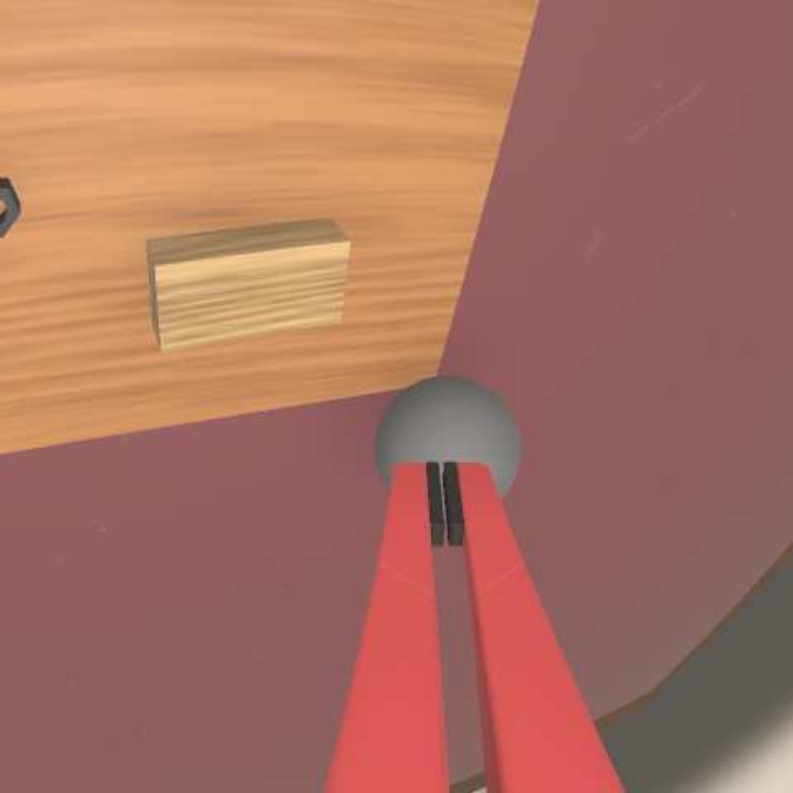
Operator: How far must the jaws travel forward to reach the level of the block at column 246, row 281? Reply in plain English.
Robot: Measured along the approach axis, the fingertips are short of the block at column 246, row 281 by 103 mm.
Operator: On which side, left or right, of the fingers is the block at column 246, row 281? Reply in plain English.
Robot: In this image, the block at column 246, row 281 sits on the gripper's left.
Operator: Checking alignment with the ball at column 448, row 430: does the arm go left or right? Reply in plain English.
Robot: With the gripper as reference, the ball at column 448, row 430 sits to the right.
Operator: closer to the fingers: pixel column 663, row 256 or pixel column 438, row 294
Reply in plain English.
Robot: From the fingertips, the nearer of pixel column 663, row 256 and pixel column 438, row 294 is pixel column 438, row 294.
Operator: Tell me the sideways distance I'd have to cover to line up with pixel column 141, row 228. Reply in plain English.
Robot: The side-to-side move that centers the gripper on pixel column 141, row 228 is 90 mm left.
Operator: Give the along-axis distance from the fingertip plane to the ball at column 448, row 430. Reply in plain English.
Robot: The forward distance from the fingertips along the gripper's pointing direction to the ball at column 448, row 430 is 125 mm.
